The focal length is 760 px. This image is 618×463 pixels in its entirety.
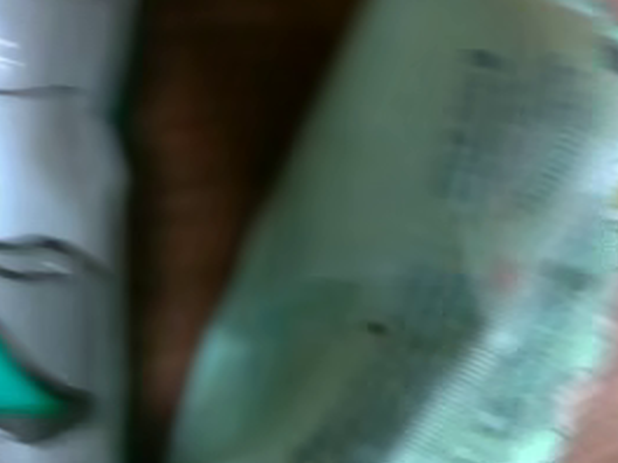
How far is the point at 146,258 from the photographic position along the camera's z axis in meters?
0.108

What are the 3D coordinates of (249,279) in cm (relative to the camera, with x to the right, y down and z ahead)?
(-0.8, 0.7, 11.1)

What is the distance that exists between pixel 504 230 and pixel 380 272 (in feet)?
0.060

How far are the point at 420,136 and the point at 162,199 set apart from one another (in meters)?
0.035

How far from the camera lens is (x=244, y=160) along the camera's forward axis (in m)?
0.109

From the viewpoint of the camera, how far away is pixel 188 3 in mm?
98

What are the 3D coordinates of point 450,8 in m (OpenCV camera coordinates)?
(0.019, -0.030, 0.100)

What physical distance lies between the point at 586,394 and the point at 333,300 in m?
0.104

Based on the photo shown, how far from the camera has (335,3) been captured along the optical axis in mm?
107

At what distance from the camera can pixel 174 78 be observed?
0.100 metres

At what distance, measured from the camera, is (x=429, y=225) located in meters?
0.099

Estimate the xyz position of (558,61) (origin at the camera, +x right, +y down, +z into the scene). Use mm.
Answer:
(33, -23, 98)

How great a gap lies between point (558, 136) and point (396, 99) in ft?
0.076

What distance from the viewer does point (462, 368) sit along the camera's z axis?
105 millimetres

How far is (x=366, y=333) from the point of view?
0.329 feet

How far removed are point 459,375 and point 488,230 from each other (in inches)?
0.85

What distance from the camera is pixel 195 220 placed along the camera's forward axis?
0.358 feet
